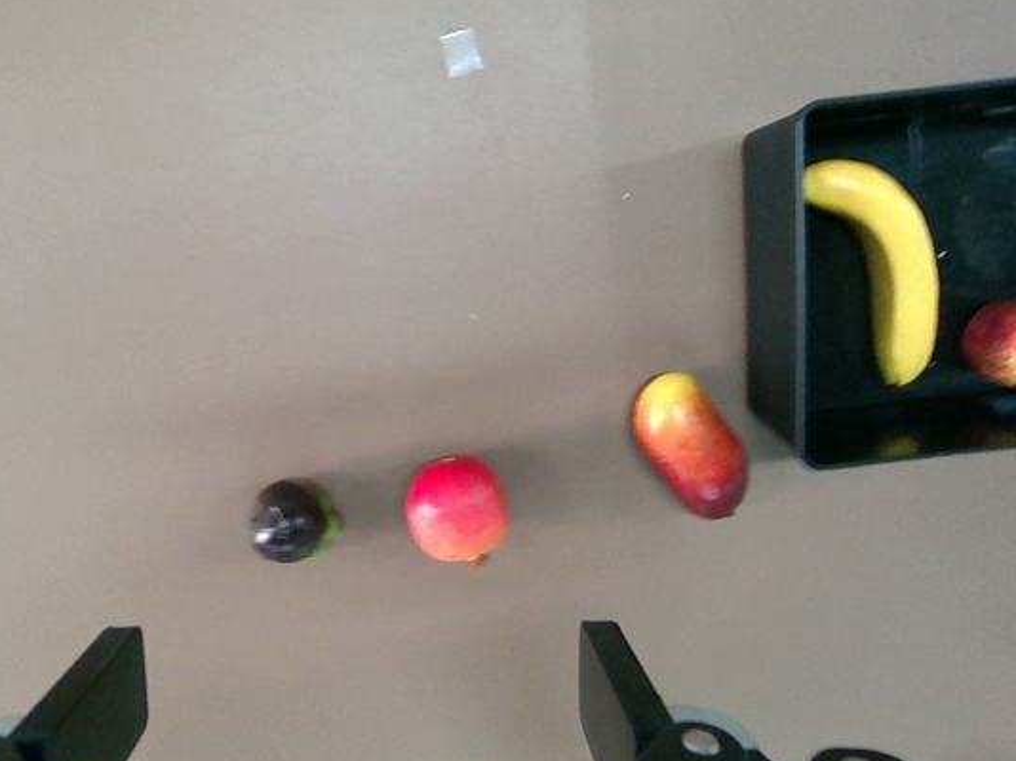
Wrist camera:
Q: The apple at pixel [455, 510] is the target. Which way does the box at pixel [946, 139] have to move in the image to reach it, right or left?
a) right
b) left
A: b
Q: Which way, left or right, should the banana be dragged across the image to reach the apple?
a) left
b) right
A: a
Q: Considering only width, is the apple narrow enough to pass between fingers opened to 1 inch?
a) Yes
b) No
A: b
